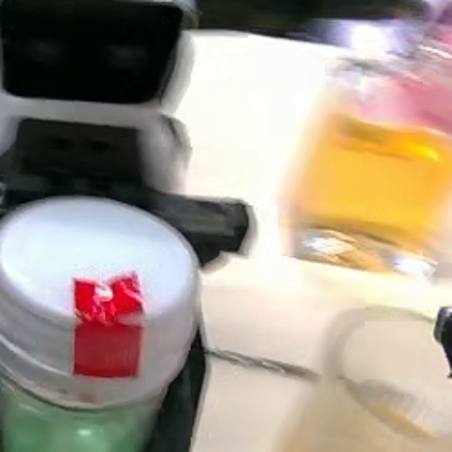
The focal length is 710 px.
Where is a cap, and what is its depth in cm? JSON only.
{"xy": [89, 278], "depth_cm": 11.2}
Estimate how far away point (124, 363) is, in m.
0.111
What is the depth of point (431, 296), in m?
0.456
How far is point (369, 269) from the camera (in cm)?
46.4
